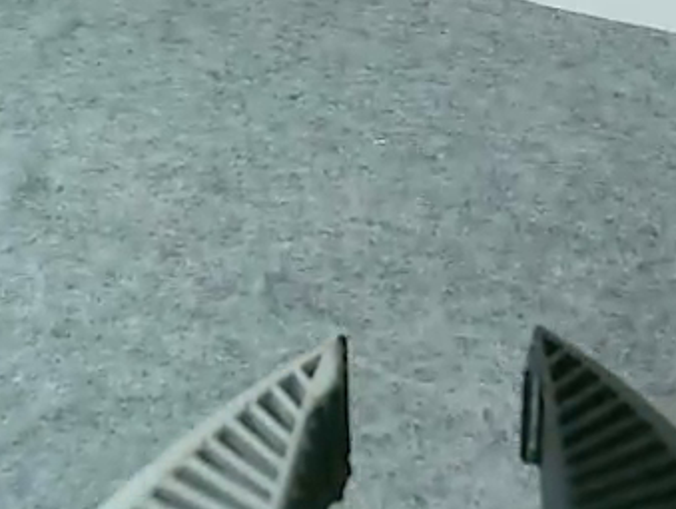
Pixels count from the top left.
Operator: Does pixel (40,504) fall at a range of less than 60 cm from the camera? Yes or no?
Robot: yes
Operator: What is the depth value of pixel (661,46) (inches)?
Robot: Pixel (661,46) has a depth from the camera of 16.4 in.
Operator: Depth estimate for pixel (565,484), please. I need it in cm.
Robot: Pixel (565,484) has a depth from the camera of 10.0 cm.
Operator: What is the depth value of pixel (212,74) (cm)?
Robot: The camera sees pixel (212,74) at a depth of 38.5 cm.
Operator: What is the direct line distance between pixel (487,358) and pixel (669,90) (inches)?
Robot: The distance separating pixel (487,358) and pixel (669,90) is roughly 7.5 in.
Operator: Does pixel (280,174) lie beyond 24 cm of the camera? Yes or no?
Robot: yes
